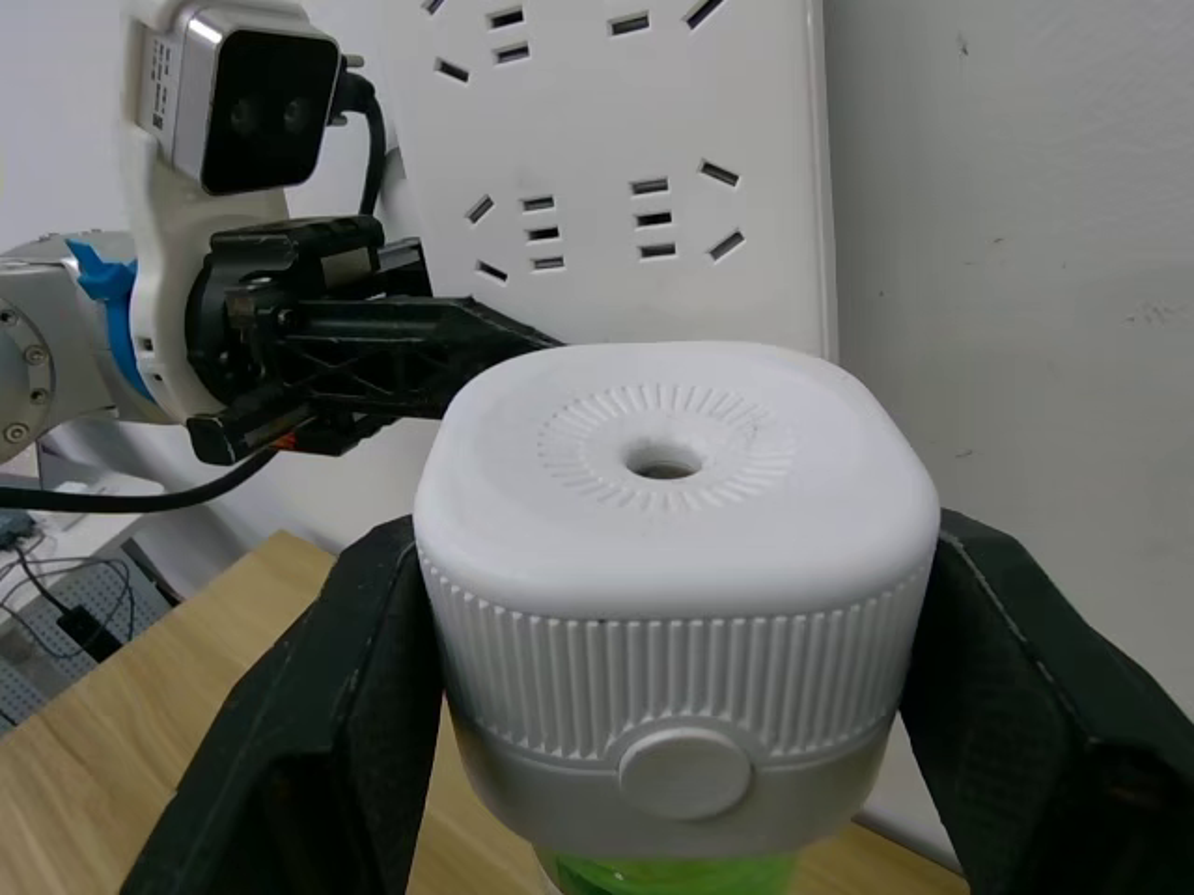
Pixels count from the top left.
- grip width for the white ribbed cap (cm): 5
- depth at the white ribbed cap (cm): 7
